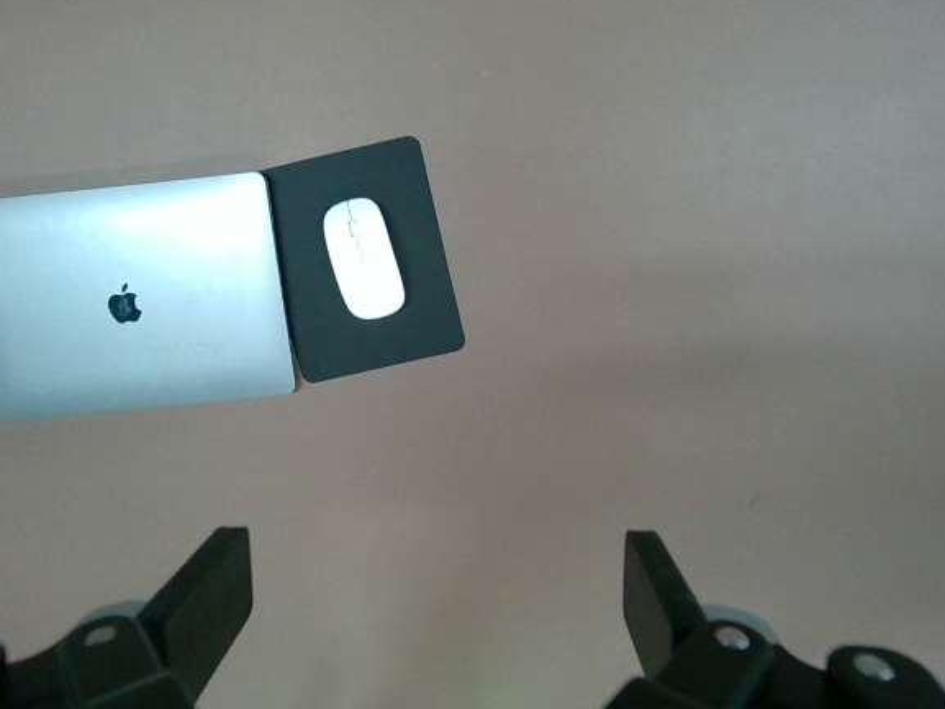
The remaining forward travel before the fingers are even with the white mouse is 43.5 cm.
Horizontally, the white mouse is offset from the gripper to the left.
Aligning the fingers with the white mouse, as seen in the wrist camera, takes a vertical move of 6.8 cm up.
